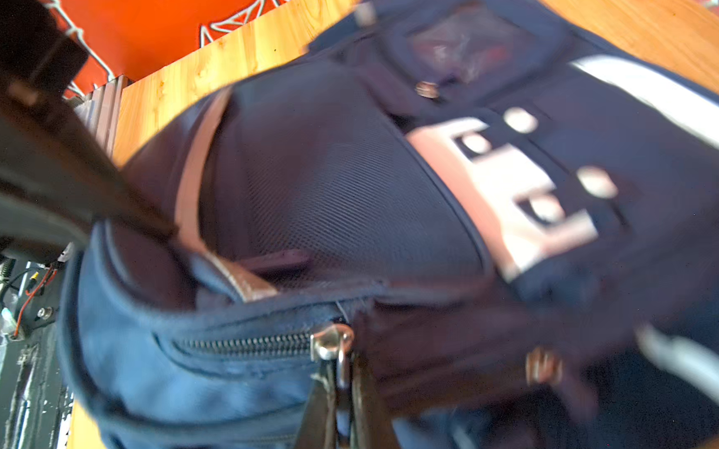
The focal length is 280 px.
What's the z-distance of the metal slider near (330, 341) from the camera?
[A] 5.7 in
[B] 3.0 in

[B]

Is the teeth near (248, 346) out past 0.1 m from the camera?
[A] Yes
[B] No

[B]

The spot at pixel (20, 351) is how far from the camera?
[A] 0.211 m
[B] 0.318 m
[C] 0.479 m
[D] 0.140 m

[B]

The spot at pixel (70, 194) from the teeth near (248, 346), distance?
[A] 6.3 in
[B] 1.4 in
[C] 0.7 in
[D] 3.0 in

[D]

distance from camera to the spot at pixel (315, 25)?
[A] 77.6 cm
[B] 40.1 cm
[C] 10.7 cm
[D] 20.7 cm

[B]

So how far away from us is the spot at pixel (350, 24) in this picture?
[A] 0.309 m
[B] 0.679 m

[A]

